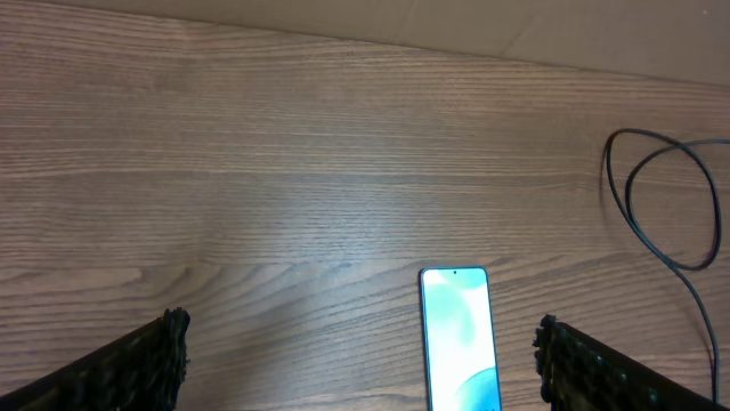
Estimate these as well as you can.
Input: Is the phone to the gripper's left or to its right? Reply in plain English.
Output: For the phone, it's right.
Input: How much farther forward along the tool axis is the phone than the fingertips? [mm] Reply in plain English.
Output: 200 millimetres in the pointing direction.
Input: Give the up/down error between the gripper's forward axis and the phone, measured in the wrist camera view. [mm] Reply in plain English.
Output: 217 millimetres down.
